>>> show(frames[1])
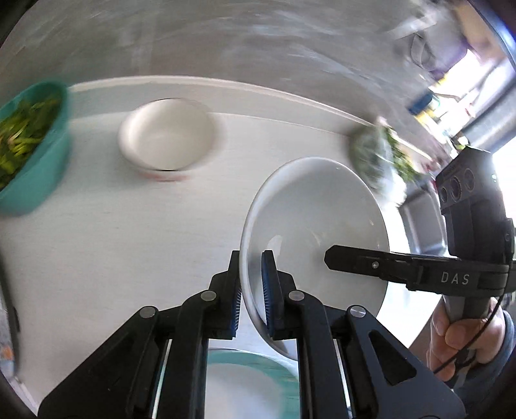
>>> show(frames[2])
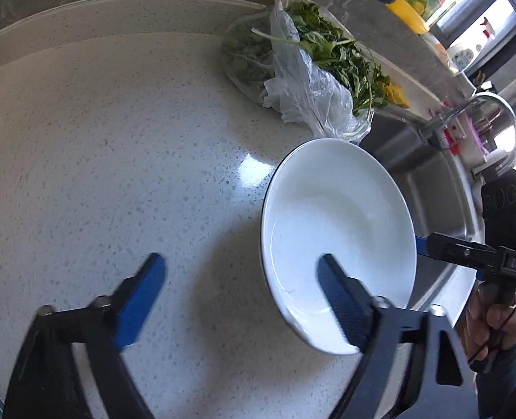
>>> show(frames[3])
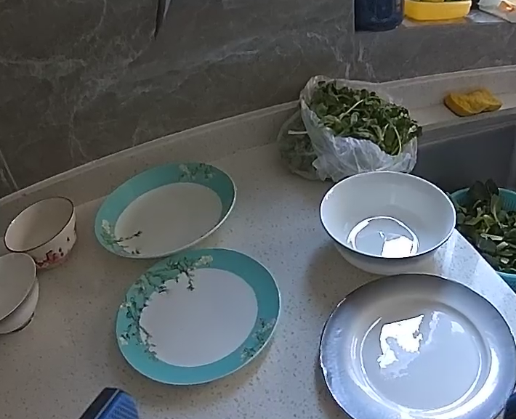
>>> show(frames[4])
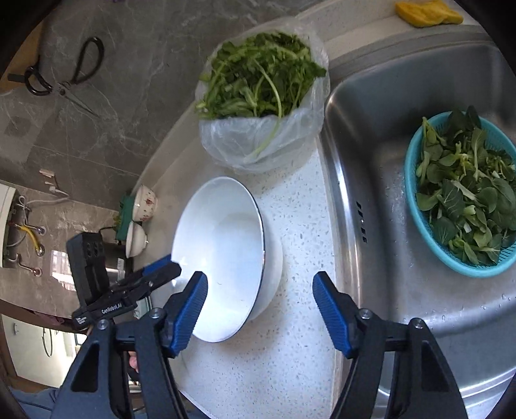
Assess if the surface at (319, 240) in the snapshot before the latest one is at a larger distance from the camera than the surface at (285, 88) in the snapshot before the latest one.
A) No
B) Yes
A) No
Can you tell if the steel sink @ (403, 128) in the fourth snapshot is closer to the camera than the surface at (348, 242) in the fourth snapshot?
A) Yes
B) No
B) No
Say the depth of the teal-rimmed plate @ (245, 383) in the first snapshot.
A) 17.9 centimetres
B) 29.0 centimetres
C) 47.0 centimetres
A) 17.9 centimetres
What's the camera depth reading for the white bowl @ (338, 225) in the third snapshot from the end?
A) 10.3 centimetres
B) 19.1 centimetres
B) 19.1 centimetres
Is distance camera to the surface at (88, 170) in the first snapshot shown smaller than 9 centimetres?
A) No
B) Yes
A) No
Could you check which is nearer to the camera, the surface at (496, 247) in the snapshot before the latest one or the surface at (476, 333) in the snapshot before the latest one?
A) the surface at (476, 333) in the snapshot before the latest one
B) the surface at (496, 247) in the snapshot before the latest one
A) the surface at (476, 333) in the snapshot before the latest one
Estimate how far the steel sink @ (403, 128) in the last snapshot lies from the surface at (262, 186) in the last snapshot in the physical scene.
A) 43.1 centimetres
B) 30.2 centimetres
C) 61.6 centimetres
B) 30.2 centimetres
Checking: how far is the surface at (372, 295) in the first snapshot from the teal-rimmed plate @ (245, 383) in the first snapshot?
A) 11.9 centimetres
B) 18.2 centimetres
B) 18.2 centimetres
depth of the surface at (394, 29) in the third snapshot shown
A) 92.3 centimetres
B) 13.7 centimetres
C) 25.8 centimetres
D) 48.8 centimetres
A) 92.3 centimetres
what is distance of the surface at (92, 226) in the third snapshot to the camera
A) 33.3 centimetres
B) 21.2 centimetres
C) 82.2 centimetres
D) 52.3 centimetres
C) 82.2 centimetres
